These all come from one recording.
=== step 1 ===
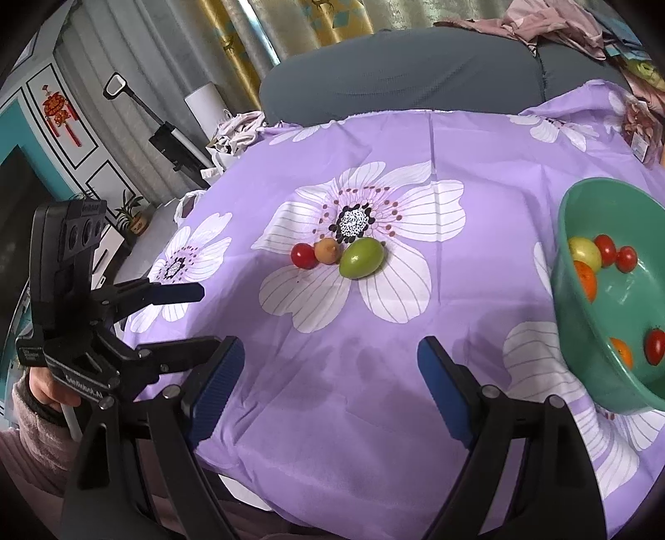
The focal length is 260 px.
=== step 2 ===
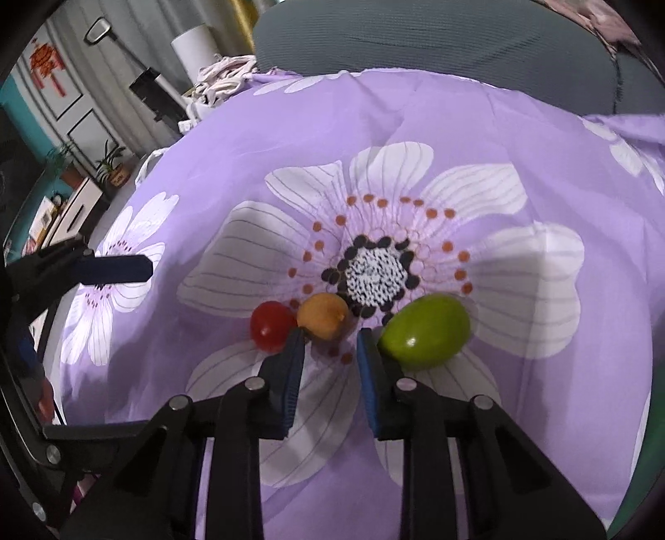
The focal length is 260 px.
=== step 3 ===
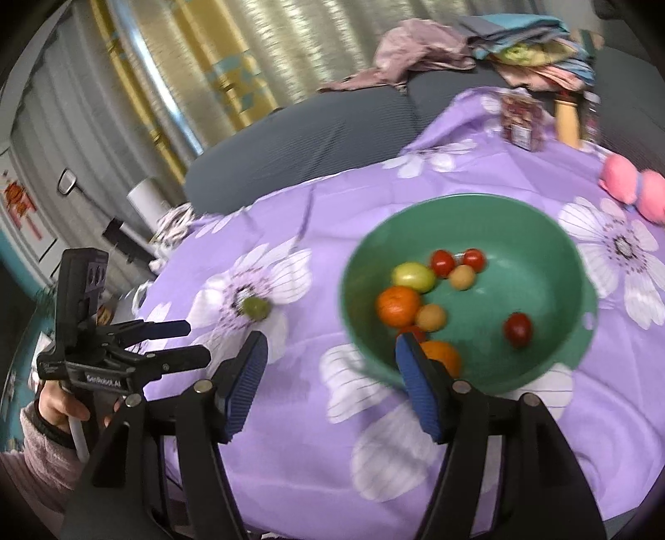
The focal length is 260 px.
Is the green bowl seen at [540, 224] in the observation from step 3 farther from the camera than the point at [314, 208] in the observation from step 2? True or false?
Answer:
True.
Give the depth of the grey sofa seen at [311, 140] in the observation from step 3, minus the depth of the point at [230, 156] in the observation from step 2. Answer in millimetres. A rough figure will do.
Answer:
352 mm.
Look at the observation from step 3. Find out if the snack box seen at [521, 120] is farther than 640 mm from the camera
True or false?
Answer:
False.
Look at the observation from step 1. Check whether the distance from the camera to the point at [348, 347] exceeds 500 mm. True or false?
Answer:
False.
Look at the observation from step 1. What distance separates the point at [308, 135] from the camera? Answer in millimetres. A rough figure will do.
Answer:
528 mm.
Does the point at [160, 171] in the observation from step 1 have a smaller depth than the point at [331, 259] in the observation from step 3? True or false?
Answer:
False.
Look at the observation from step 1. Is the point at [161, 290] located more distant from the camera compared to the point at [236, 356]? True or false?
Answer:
True.
